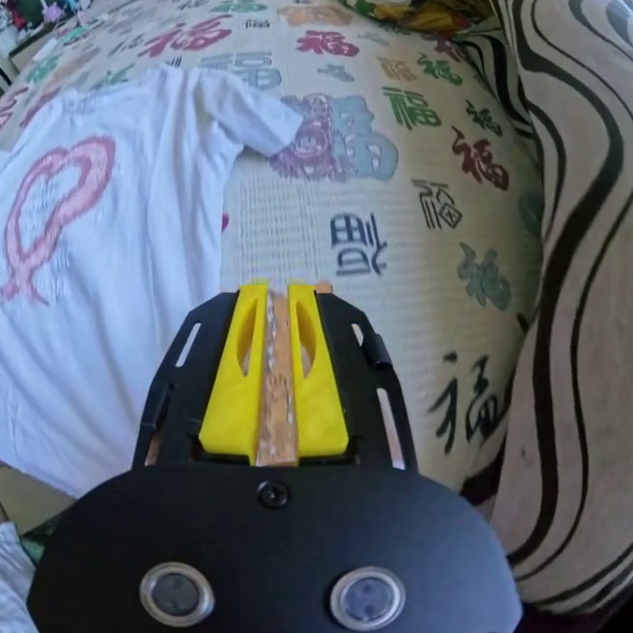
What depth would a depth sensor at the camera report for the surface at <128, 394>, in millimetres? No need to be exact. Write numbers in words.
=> Two hundred thirty-nine millimetres
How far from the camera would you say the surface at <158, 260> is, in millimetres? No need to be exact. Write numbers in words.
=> Two hundred sixty-three millimetres
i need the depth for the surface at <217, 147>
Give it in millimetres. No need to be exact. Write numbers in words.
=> Two hundred eighty-nine millimetres
